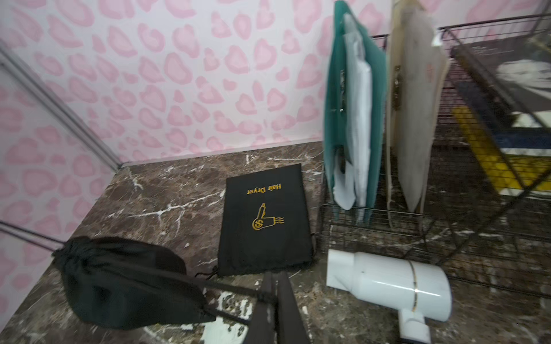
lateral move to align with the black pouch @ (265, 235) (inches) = 0.8 to the left
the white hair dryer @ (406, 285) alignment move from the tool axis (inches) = 7.2 to the right, then 6.4 down
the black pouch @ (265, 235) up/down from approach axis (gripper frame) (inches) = 8.5 down
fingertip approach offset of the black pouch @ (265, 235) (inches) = 10.1
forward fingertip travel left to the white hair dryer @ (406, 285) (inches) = 4.4
